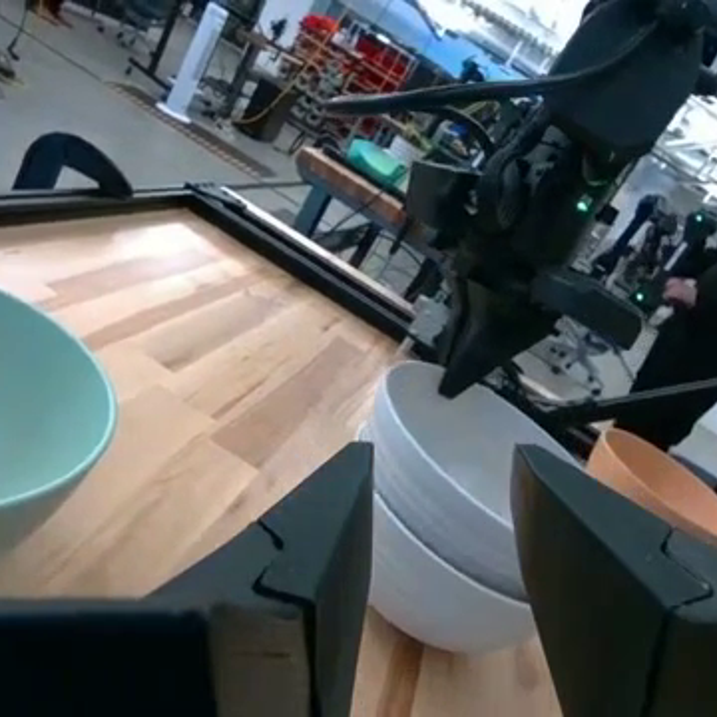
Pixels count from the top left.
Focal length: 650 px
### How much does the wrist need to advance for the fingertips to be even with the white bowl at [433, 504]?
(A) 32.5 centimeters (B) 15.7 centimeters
(B) 15.7 centimeters

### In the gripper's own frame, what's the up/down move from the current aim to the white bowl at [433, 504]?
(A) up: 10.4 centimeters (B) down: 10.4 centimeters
(B) down: 10.4 centimeters

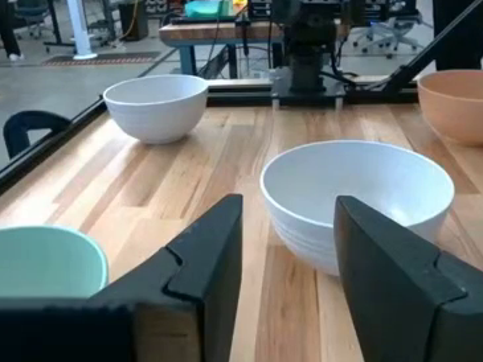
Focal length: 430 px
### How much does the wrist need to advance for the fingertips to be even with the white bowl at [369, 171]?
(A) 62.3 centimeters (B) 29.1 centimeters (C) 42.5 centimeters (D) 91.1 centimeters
(B) 29.1 centimeters

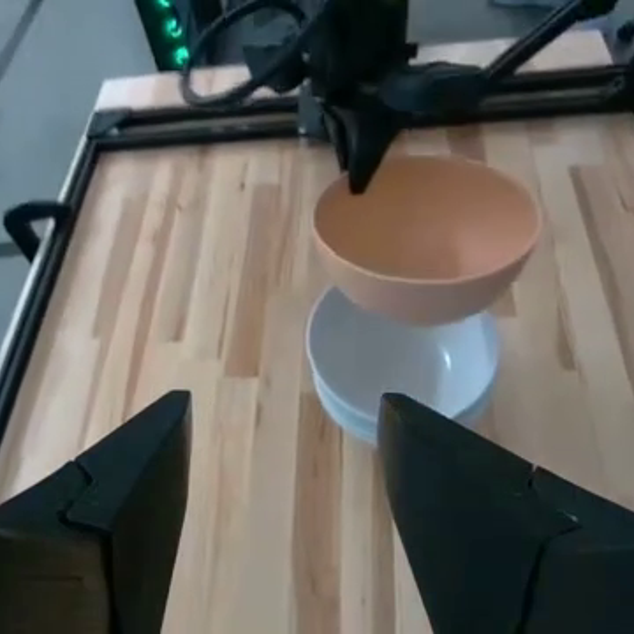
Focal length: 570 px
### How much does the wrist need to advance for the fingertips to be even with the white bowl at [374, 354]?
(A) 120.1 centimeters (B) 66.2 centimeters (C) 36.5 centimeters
(C) 36.5 centimeters

